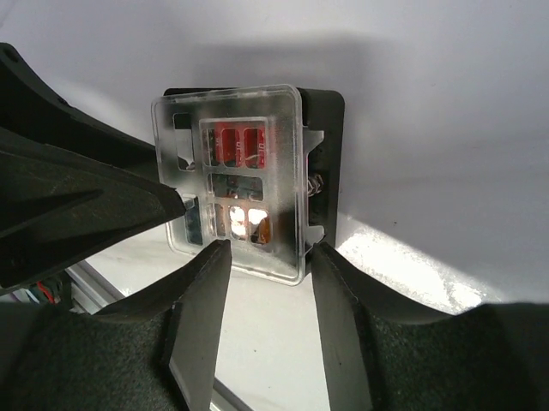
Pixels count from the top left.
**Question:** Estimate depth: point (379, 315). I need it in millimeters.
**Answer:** 68 mm

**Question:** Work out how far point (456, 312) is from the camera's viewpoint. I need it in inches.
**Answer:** 5.9 in

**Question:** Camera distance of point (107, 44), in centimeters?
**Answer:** 24.5 cm

